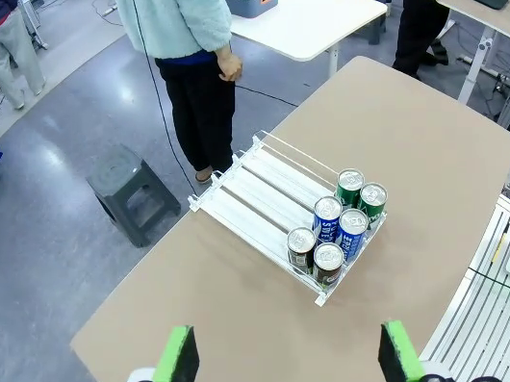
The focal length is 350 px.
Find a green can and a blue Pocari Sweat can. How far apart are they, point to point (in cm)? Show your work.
Green can: at (374, 195), depth ≈ 62.3 cm
Blue Pocari Sweat can: at (327, 210), depth ≈ 61.6 cm
Difference across the image ≈ 9.3 cm
Depth difference = 62.3 − 61.6 = 0.7 cm
Distance = √(difference across the image² + depth difference²) = √(9.3² + 0.7²) = 9.3 cm
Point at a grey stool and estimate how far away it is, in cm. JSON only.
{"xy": [121, 173], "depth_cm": 146.6}
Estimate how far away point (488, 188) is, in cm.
79.3
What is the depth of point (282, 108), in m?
2.225
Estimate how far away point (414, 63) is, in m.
2.086
